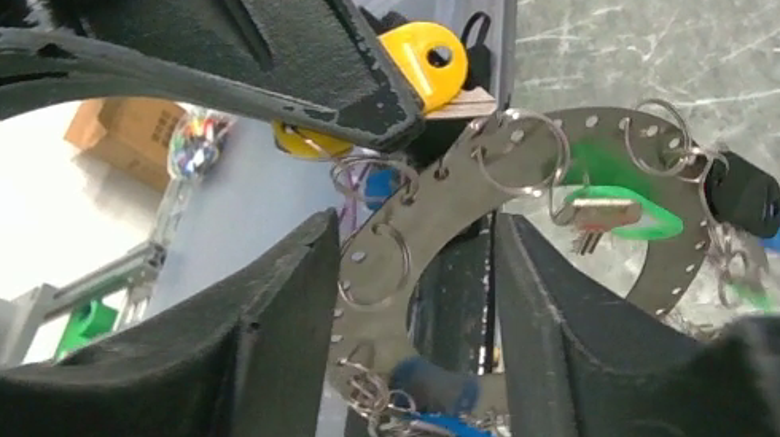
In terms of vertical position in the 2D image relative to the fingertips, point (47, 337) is further down.
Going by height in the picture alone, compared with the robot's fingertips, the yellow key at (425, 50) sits higher.
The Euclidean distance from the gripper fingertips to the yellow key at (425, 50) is 4 cm.
